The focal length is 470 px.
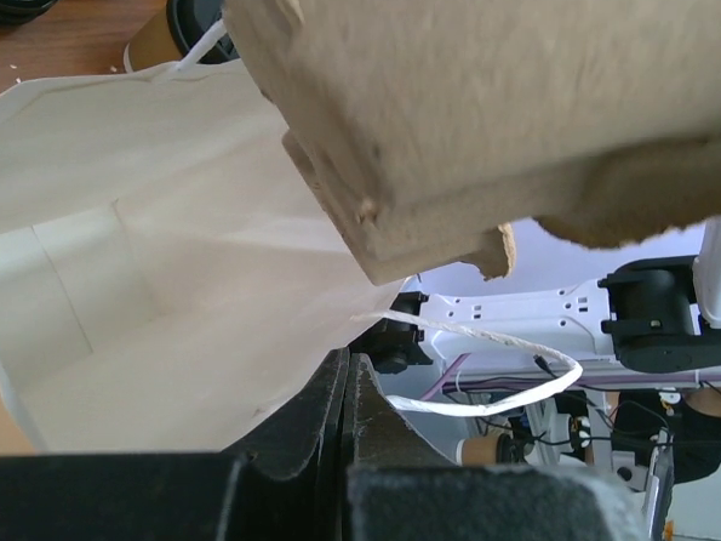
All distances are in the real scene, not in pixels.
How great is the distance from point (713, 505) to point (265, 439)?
8.316 ft

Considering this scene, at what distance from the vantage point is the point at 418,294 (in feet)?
1.83

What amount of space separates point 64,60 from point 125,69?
0.06 metres

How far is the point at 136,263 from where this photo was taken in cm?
36.2

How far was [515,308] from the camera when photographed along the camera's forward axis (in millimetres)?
495

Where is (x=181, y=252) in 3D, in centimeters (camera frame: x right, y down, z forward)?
(-13.4, -1.3, 35.6)

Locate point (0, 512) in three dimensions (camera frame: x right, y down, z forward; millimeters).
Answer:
(-24, 16, 31)

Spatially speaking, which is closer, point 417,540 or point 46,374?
point 417,540

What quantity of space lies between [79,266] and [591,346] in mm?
456

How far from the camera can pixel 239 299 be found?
374 mm

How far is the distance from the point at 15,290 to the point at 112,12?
27.2 centimetres

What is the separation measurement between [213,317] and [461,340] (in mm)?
270

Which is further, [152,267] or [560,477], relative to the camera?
[152,267]

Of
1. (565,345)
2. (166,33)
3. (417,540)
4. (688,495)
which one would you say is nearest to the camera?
(417,540)

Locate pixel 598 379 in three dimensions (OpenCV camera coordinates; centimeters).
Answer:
(35.3, 16.1, 68.6)

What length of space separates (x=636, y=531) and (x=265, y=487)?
30 mm

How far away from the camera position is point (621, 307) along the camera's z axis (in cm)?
45.2

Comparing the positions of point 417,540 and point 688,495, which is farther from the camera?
point 688,495

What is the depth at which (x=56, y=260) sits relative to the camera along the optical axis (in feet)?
1.09

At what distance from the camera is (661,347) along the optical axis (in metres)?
0.42

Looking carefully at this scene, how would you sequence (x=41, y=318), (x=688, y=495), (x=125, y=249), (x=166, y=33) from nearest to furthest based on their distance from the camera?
(x=41, y=318) → (x=125, y=249) → (x=166, y=33) → (x=688, y=495)

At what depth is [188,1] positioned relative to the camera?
14.96 inches

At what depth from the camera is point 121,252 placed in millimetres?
355
